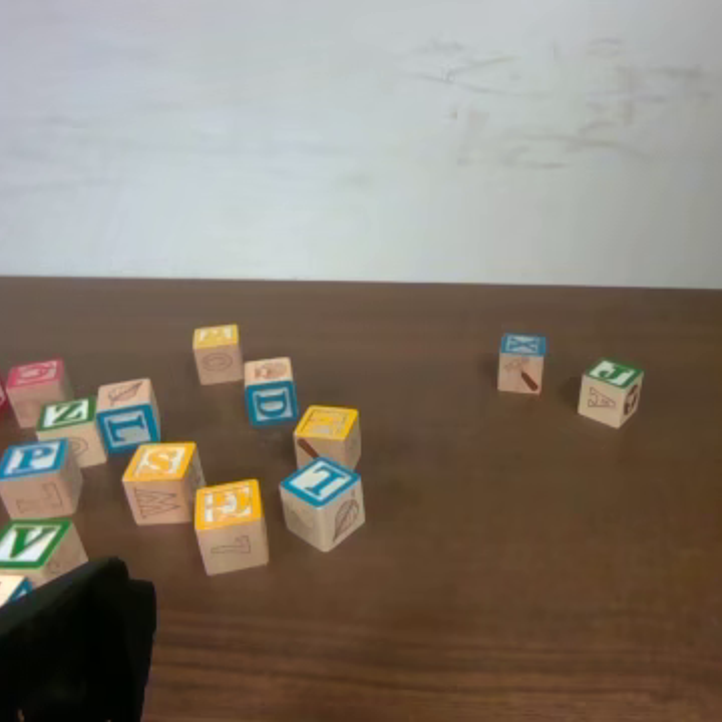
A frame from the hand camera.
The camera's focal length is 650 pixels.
Q: will need to grip the yellow block at (161,482), how wide is it
A: 4.0 centimetres
